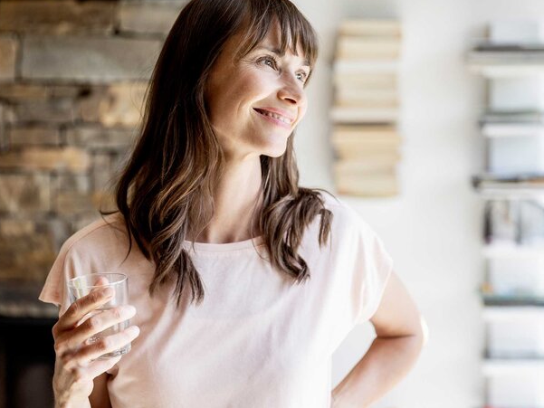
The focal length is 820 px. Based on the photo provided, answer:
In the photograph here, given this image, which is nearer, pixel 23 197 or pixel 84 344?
pixel 84 344

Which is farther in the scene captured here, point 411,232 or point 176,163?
point 411,232

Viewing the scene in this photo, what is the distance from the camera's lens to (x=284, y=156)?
4.81 feet

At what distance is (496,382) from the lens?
118 inches

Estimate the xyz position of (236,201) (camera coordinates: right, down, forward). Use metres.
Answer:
(-0.06, 0.00, 1.38)

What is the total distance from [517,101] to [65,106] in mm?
1608

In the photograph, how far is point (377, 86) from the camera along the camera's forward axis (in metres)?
2.94

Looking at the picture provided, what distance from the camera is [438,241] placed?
3031 millimetres

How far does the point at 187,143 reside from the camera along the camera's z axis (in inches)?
52.4

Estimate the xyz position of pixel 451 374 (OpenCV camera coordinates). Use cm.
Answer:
(67, 63, 306)

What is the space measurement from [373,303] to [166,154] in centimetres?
45

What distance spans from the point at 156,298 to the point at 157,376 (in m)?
0.12

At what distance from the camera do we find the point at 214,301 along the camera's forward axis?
4.23ft

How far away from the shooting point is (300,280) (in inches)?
52.1

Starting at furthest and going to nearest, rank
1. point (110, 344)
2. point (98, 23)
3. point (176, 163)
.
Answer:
point (98, 23)
point (176, 163)
point (110, 344)

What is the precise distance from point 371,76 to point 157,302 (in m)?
1.83

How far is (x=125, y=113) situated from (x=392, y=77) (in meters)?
0.95

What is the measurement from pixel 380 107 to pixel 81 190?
1.10 m

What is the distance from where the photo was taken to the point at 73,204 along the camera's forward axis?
2.86 metres

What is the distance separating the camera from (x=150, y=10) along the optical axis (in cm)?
278

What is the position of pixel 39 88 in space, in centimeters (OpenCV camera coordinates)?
(-81, -41, 285)

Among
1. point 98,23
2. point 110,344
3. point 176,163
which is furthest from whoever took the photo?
point 98,23

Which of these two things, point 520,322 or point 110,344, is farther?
point 520,322
